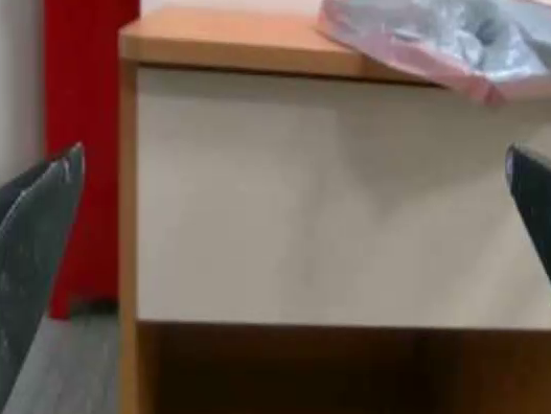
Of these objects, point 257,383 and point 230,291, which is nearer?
point 230,291

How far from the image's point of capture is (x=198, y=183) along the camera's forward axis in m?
0.353

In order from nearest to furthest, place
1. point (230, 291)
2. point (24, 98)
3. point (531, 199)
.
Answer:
point (531, 199), point (230, 291), point (24, 98)

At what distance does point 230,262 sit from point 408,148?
141 mm

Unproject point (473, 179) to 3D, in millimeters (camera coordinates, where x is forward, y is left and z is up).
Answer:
(383, -144, 16)

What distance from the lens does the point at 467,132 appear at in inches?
14.59

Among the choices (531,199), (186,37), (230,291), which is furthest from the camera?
(230,291)

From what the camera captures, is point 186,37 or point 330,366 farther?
point 330,366

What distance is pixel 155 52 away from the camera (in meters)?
0.317

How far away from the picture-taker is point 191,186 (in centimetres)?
35.3

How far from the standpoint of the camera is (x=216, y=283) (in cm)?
37.9

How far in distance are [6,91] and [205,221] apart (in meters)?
0.688

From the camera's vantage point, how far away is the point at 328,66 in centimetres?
33.3

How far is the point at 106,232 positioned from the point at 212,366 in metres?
0.288

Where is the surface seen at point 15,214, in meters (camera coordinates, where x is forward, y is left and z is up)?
(0.087, 0.046, -0.001)

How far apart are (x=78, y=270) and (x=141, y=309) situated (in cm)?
56.3

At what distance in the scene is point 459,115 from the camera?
366mm

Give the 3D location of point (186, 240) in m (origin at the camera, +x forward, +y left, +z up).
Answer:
(0.365, 0.064, -0.018)

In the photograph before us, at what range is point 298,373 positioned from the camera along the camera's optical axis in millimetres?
729

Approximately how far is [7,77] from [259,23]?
0.591 metres

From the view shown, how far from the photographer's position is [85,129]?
819mm

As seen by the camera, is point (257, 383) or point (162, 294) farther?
point (257, 383)

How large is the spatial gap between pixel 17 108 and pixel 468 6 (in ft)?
2.628
